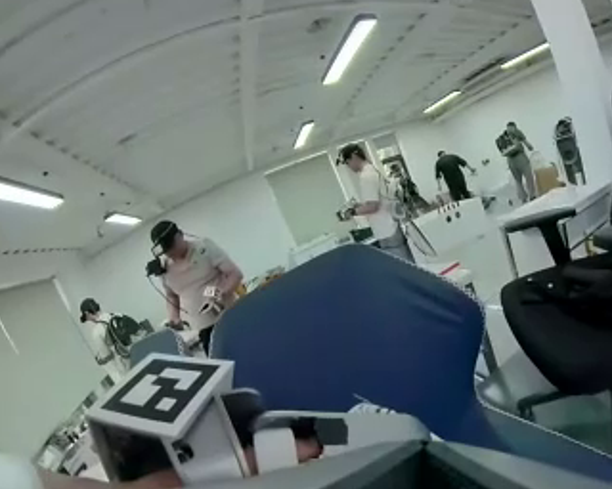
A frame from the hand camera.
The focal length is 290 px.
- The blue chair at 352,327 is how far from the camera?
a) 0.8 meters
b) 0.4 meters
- b)
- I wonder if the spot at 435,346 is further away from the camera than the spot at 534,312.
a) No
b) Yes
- a)
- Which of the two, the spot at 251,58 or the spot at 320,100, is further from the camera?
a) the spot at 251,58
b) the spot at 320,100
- b)
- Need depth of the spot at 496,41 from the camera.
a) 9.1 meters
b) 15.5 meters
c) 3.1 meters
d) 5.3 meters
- c)
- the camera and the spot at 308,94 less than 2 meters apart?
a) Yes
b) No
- b)
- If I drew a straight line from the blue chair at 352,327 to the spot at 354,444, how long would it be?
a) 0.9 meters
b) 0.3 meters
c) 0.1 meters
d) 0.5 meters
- b)
